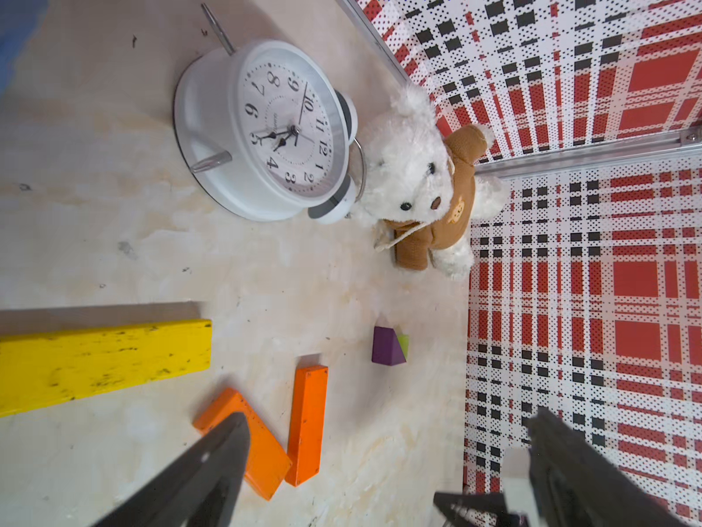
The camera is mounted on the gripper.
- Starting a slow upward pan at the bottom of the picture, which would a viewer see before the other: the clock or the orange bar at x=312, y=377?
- the orange bar
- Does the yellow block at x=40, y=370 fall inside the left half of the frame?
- yes
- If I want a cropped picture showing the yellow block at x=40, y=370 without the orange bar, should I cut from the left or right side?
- right
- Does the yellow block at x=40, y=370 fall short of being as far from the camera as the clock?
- yes
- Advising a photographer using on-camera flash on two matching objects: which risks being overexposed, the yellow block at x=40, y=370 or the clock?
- the yellow block
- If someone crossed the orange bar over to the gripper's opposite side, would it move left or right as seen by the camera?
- right
